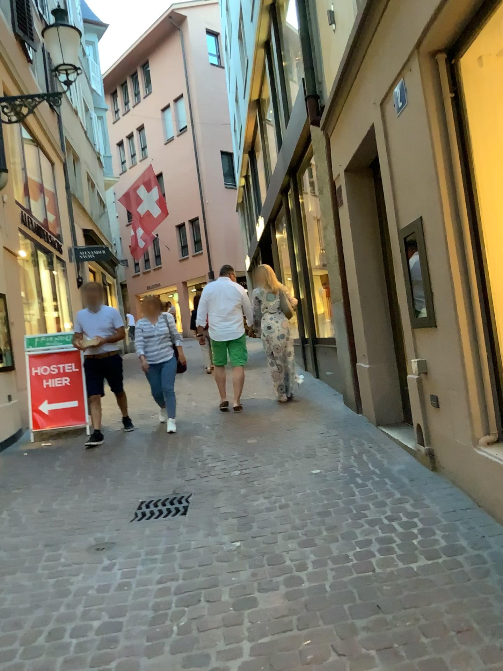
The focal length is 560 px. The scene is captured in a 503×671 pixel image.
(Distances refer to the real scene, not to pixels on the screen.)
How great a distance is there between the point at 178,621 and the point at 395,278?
98.3 inches

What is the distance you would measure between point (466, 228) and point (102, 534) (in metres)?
2.69

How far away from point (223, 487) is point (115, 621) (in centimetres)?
162

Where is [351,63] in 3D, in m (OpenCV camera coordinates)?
(0.74, -1.95, 4.11)

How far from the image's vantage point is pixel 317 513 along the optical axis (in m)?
3.21

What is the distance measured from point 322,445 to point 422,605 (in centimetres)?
243

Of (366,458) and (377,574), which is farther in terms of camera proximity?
(366,458)

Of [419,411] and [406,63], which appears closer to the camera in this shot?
[406,63]

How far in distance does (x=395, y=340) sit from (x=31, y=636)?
11.0ft

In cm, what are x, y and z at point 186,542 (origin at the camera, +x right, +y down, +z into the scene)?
(-35, 118, 307)

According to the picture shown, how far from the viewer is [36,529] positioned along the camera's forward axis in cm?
349

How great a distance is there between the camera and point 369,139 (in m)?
4.12

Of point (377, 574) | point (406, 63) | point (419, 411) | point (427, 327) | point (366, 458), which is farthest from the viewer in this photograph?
point (366, 458)

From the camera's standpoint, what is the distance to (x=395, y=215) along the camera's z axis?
3.59 metres

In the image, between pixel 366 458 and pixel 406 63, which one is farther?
pixel 366 458

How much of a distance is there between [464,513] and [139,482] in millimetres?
2433

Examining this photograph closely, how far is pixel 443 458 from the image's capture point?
339 centimetres

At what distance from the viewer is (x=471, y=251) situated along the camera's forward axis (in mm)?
2895

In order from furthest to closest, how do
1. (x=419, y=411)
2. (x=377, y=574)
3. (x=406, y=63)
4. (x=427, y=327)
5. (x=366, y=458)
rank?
(x=366, y=458), (x=419, y=411), (x=427, y=327), (x=406, y=63), (x=377, y=574)

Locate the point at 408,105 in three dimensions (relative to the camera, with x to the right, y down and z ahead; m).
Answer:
(0.90, -1.27, 3.19)

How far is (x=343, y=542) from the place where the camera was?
279 centimetres

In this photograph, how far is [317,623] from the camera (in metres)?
2.16

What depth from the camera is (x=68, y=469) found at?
4863mm
